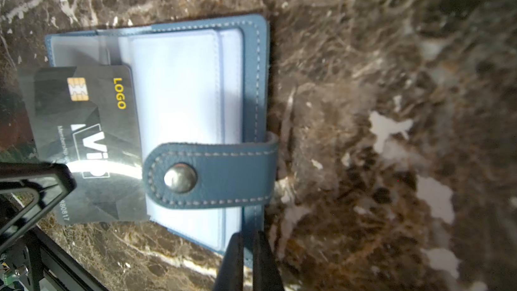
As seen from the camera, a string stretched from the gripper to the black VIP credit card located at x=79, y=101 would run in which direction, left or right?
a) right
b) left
b) left
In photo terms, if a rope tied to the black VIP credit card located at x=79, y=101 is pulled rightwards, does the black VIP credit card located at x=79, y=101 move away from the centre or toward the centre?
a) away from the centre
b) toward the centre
b) toward the centre
